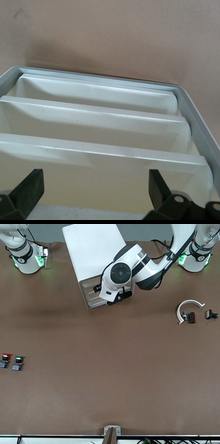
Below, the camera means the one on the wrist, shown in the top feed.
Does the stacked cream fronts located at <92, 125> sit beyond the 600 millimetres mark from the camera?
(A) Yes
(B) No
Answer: (B)
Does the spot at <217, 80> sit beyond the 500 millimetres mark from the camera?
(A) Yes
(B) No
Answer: (B)
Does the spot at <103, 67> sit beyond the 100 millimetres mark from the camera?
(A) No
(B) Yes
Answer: (B)
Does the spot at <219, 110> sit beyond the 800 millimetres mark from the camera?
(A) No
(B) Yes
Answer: (A)
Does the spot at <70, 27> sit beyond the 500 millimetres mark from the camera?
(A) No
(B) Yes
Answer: (A)
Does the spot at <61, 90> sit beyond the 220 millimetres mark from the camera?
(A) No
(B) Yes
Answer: (B)
